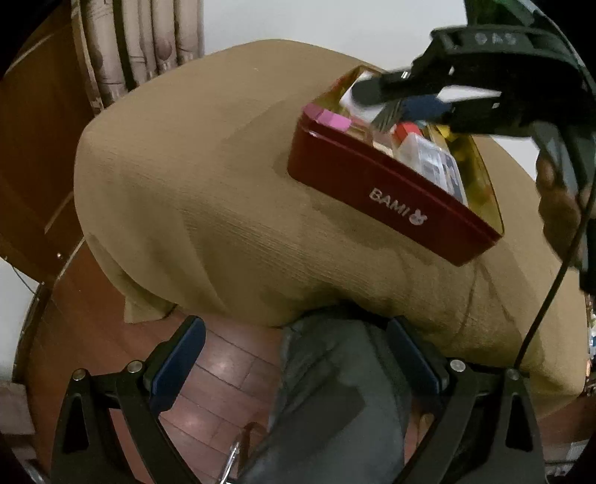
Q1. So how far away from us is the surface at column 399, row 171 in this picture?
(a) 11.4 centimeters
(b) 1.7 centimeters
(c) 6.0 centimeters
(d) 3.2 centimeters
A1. a

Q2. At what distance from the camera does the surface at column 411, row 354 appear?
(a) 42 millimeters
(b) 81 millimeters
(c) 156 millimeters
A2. b

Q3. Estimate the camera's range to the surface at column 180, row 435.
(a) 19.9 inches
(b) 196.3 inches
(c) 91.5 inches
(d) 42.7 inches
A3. a

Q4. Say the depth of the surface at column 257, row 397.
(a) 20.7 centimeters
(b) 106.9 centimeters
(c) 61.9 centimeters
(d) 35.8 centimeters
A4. c

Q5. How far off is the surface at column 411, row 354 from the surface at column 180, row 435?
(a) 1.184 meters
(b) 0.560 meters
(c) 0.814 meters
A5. c

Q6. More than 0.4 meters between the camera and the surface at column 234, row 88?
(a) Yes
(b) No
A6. b

